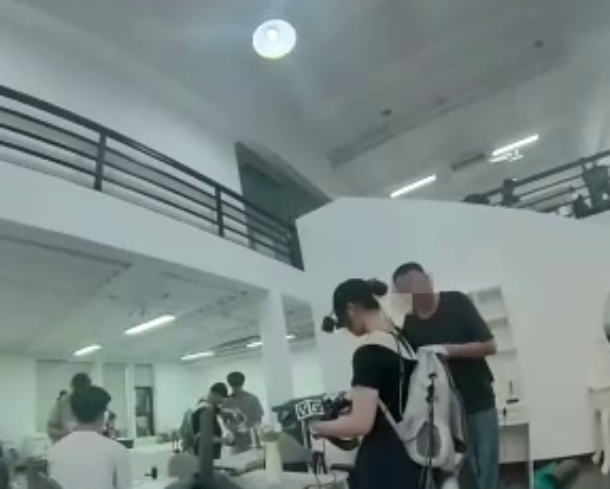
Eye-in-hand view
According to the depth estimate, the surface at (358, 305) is 140 cm from the camera.
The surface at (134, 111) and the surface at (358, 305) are 361 cm apart.
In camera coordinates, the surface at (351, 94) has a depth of 611 cm.
